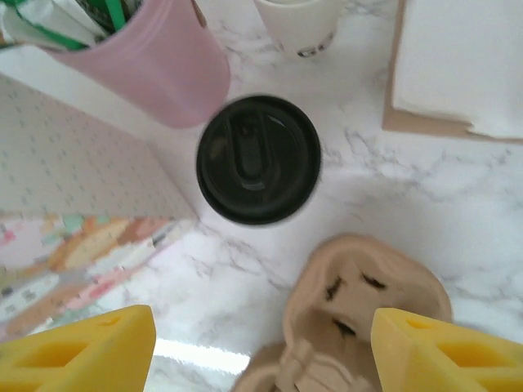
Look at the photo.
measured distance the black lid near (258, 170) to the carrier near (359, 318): 0.160 m.
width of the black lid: 0.084 m.
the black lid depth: 0.206 m.
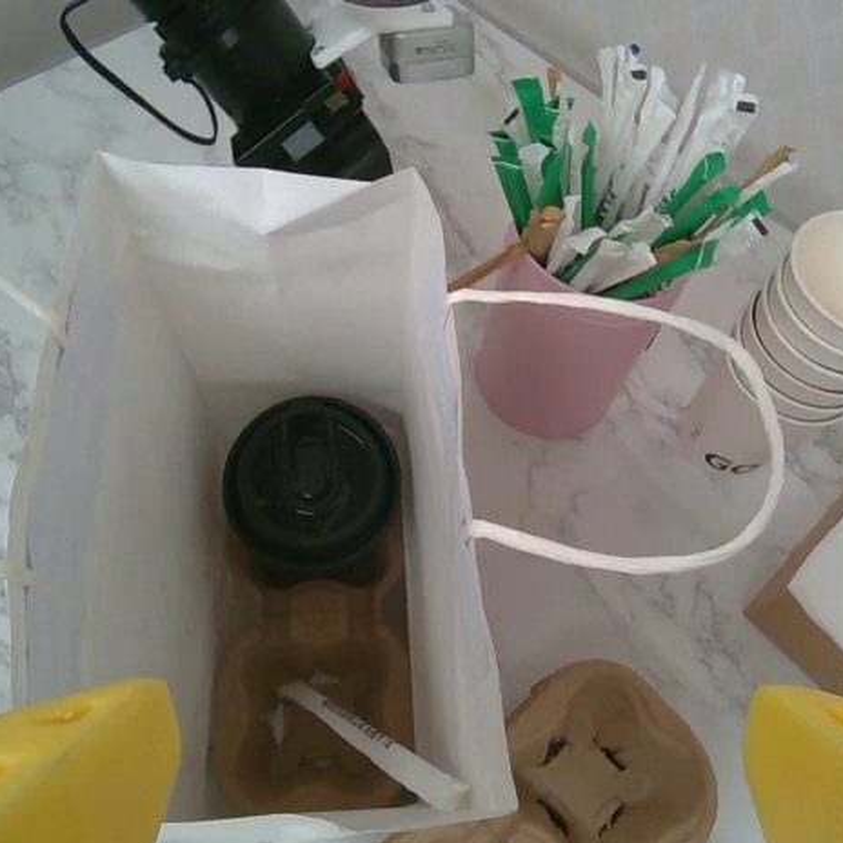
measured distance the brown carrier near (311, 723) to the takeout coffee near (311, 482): 0.159 m.
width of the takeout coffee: 0.086 m.
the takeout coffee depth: 0.346 m.
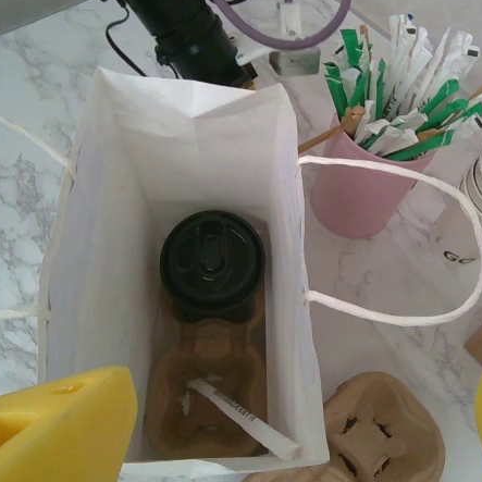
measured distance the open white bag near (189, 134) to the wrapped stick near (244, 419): 0.198 m.
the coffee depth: 0.351 m.
